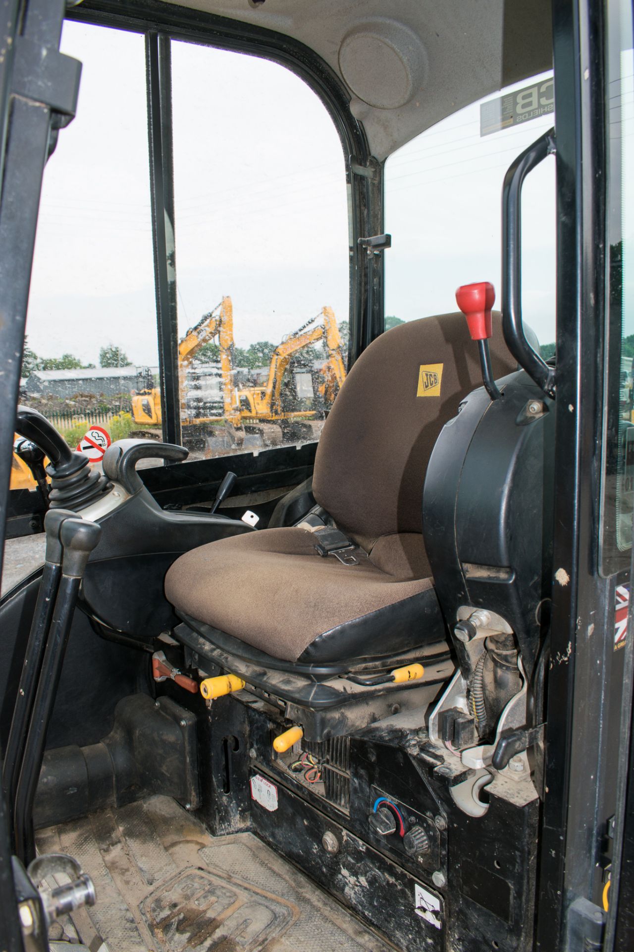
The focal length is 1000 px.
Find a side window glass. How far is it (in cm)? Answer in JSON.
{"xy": [95, 254], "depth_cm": 197.3}
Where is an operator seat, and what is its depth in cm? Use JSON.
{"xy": [359, 507], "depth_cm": 199.7}
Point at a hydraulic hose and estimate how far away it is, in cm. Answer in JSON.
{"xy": [479, 694], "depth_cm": 141.7}
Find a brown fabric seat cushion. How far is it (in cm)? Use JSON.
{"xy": [296, 588], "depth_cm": 152.6}
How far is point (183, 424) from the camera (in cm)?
217.0
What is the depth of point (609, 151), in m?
1.19
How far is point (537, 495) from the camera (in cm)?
133.8
